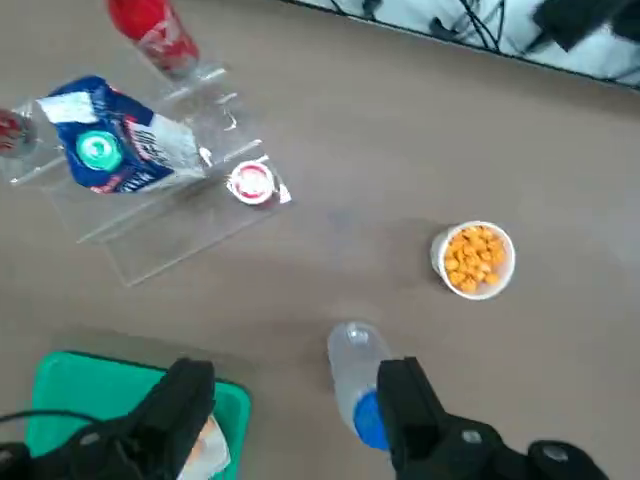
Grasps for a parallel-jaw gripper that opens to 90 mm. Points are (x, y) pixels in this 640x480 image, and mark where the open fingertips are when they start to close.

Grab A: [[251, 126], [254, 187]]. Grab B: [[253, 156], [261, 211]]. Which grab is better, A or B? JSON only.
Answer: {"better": "B", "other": "finger_hits_object"}

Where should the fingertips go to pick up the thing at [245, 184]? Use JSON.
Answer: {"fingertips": [[240, 207], [268, 160]]}

